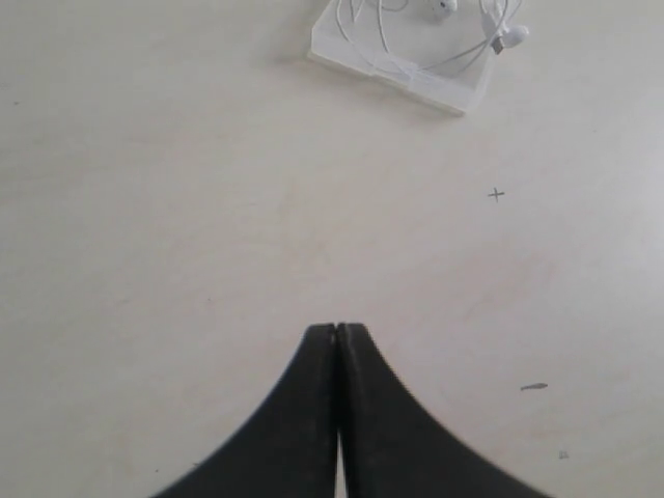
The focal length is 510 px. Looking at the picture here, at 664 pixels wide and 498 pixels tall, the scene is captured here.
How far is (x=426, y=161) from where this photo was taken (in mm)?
302

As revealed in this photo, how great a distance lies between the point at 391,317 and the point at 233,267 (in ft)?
0.281

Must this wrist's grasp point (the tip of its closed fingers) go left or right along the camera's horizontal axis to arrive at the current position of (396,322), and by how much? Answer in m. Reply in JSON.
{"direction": "right", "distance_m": 0.033}

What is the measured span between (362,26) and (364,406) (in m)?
0.302

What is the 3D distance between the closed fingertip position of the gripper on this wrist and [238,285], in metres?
0.150

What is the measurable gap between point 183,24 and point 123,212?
132mm

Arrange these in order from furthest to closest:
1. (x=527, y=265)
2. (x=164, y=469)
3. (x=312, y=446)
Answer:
(x=527, y=265) → (x=164, y=469) → (x=312, y=446)

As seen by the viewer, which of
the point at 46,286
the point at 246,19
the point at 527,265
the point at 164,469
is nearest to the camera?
the point at 164,469

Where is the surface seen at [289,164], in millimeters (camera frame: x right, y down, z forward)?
(-23, -35, 293)

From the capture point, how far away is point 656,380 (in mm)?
263

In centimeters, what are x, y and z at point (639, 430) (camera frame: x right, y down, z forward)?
(15.1, 10.0, 25.2)

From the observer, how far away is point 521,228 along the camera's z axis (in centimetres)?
29.0

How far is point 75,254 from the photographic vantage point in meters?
0.261

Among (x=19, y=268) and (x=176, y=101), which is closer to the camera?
(x=19, y=268)

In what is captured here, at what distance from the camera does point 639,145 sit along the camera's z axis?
32.0 cm

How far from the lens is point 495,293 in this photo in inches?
10.76

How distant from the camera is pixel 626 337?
0.886 feet

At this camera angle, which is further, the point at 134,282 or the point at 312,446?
the point at 134,282

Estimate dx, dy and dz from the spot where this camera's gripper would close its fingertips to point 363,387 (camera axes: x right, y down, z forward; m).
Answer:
(0.004, -0.004, -0.033)

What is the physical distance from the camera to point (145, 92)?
0.303 metres

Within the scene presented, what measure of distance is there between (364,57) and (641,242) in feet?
0.647

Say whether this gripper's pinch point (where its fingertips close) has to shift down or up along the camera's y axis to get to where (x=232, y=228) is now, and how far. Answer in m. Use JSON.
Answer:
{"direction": "up", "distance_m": 0.030}

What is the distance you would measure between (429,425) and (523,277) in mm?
222

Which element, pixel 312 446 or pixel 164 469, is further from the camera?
pixel 164 469

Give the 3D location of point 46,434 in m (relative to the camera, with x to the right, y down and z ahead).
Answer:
(-0.125, 0.092, 0.228)

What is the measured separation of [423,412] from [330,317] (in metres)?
0.181

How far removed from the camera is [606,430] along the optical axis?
0.251 metres
